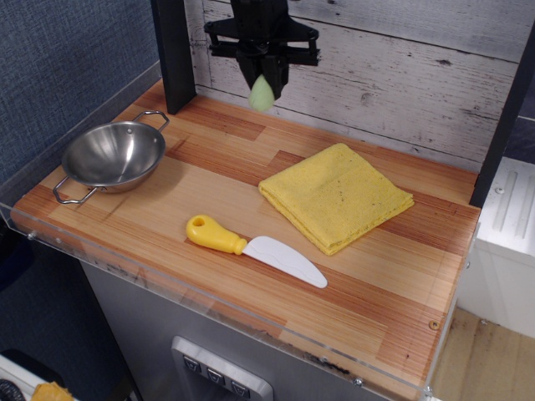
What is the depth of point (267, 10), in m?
0.397
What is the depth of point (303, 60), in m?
0.427
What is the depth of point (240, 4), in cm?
39.4
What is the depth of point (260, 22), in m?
0.402
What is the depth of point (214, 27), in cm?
43.5
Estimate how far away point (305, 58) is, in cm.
42.5
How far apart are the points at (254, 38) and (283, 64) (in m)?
0.035
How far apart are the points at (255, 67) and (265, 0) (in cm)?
7.1
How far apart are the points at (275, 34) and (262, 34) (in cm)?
1.2
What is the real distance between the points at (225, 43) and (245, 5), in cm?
6.1
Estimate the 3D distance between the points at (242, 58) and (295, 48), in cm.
4.7
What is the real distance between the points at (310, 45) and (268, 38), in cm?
3.5
